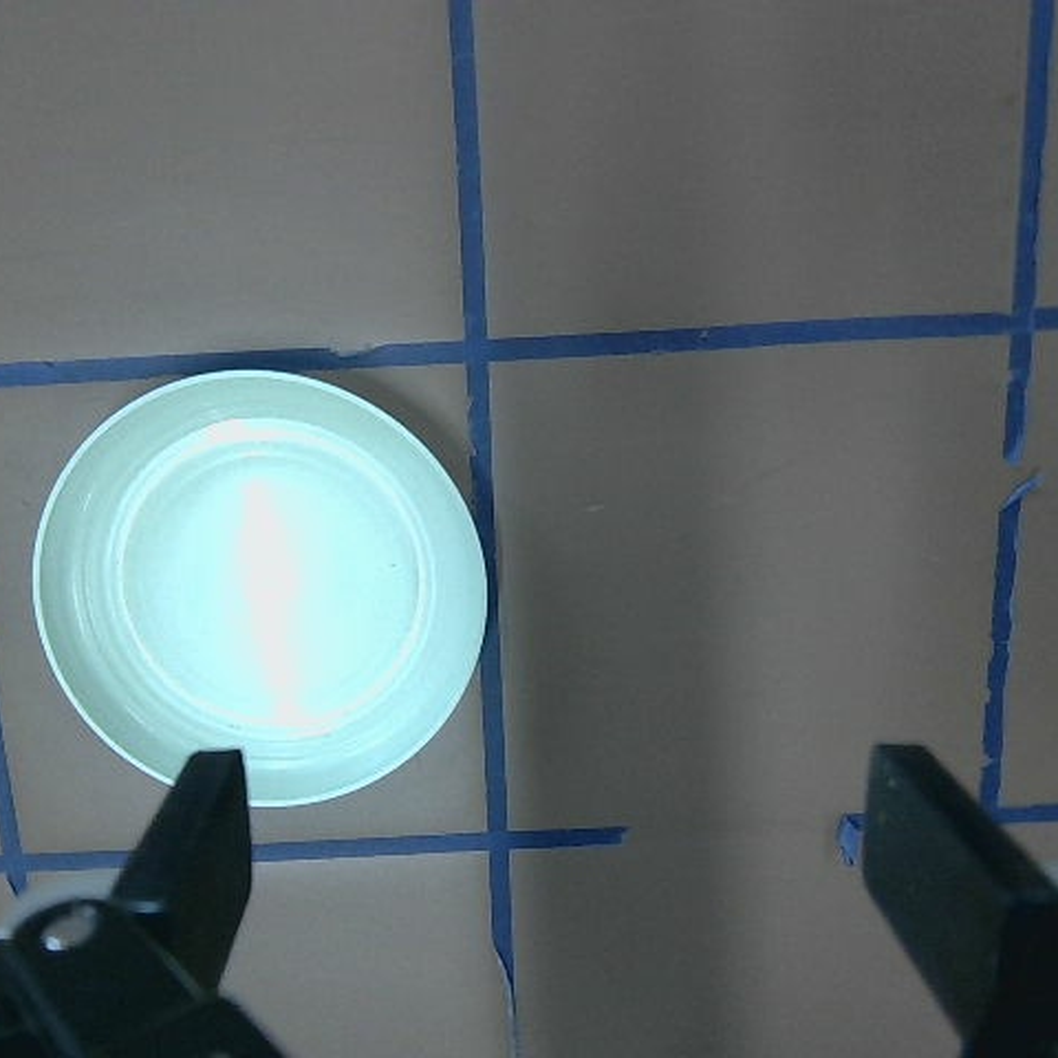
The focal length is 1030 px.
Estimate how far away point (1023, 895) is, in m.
0.11
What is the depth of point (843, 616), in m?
0.48
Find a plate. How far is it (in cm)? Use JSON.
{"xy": [258, 583], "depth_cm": 46.9}
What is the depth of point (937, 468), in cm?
46.5
